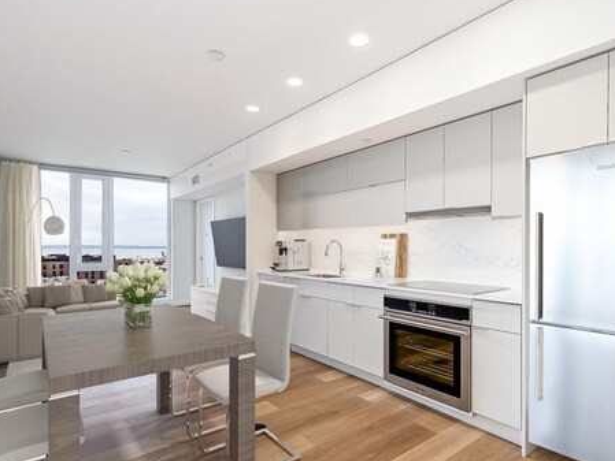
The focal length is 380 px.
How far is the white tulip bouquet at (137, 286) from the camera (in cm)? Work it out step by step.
Edge pixels: (105, 283), (169, 283)
Actual size ≈ 36.0 cm
Size in pixels = 169 - 105 = 64 px
Distance from the camera = focal length × actual size / size in pixels = 380 × 36.0 / 64 = 213.8 cm
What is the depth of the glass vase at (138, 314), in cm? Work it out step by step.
Edge pixels: (124, 316), (152, 316)
Actual size ≈ 16.1 cm
Size in pixels = 152 - 124 = 28 px
Distance from the camera = focal length × actual size / size in pixels = 380 × 16.1 / 28 = 218.5 cm
